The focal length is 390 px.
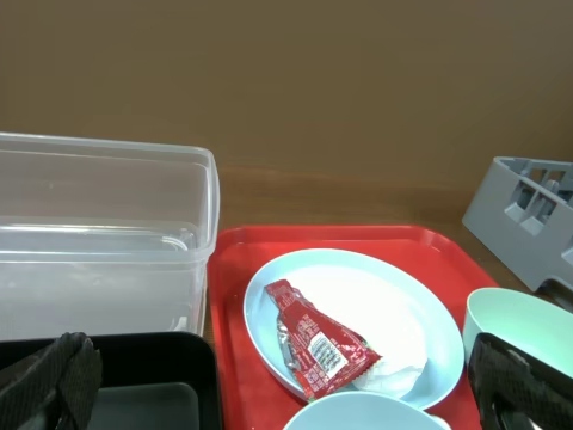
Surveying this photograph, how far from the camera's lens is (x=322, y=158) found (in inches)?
24.82

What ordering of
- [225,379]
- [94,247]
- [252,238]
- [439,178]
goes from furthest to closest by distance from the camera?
[439,178] > [252,238] > [94,247] > [225,379]

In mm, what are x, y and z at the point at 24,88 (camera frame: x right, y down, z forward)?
(-350, -168, 512)

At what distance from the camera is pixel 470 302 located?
12.70 inches

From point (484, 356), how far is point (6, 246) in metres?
0.42

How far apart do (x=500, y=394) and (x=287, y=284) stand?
27.4cm

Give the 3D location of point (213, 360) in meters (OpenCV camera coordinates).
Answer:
(-0.050, 0.098, 0.261)

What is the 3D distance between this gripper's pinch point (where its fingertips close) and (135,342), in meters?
0.19

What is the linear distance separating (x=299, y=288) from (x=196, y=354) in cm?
12.9

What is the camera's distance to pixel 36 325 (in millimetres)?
276

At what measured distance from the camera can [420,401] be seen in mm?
272

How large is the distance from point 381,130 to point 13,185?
19.57 inches

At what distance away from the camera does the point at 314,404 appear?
21.7cm

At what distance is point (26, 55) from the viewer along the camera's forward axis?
0.49 metres

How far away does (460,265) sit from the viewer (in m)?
0.45

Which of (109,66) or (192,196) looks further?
(109,66)

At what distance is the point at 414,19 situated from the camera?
542mm

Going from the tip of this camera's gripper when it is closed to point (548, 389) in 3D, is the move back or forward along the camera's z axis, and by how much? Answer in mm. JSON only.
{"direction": "back", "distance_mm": 28}

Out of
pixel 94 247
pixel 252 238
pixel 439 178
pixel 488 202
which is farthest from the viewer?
pixel 439 178

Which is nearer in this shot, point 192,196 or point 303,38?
point 192,196

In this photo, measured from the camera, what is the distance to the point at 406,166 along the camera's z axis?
2.168 feet

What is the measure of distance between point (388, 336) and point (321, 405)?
0.422 ft

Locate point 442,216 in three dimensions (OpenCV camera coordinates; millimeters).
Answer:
(228, 3, 566)

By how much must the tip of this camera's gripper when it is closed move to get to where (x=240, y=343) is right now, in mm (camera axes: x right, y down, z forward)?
(-36, 69, 215)

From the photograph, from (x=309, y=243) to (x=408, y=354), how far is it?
17.4 centimetres

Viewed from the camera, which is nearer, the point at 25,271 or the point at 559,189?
the point at 25,271

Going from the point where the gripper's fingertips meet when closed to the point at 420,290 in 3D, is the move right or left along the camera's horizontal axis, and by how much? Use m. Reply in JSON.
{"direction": "right", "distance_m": 0.130}
